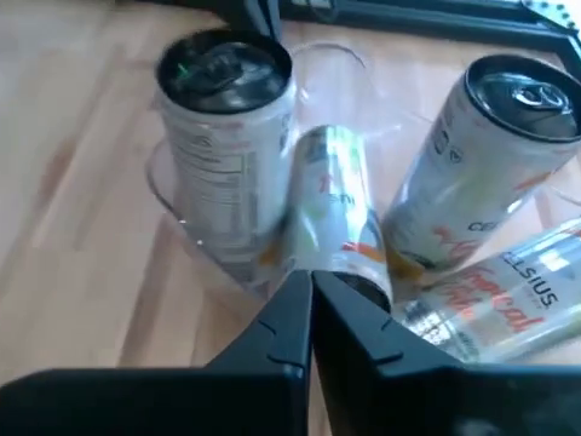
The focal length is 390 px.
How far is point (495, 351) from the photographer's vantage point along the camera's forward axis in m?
0.19

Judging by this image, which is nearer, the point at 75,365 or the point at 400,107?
the point at 75,365

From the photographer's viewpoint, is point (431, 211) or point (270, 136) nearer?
point (270, 136)

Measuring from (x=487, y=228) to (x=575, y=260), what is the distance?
4.5 cm

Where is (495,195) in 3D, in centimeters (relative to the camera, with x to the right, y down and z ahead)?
(9.7, -1.1, 18.9)

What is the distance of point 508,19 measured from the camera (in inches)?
19.63

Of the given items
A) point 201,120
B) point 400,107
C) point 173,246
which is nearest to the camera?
point 201,120

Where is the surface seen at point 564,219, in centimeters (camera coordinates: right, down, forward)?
(23.5, 0.2, 34.2)

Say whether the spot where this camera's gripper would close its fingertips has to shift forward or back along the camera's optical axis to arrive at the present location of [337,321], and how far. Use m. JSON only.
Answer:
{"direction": "back", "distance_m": 0.033}

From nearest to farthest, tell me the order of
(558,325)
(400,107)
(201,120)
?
1. (201,120)
2. (558,325)
3. (400,107)

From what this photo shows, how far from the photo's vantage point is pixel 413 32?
1.565 ft

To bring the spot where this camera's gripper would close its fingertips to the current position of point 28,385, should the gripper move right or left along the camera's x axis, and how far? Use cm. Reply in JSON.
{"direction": "left", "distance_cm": 3.0}

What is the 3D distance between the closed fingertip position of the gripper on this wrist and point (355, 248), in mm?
86

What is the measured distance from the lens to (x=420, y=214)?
0.731ft

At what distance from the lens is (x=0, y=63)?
0.38 metres

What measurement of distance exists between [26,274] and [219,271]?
133 mm

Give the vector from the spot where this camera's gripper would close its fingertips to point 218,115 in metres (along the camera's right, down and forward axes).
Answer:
(-0.036, -0.060, 0.049)

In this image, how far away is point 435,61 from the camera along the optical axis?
1.483ft

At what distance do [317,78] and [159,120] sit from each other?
0.558 ft

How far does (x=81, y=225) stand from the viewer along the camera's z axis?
28.9cm

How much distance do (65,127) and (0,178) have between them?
6.9 centimetres

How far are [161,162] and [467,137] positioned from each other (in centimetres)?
24.2

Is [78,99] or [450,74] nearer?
[78,99]

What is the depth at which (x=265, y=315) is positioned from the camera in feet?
0.25

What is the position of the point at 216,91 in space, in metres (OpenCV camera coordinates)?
(-0.031, -0.053, 0.163)

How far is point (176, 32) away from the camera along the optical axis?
1.423 feet

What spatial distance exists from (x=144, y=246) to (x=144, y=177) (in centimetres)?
6.6
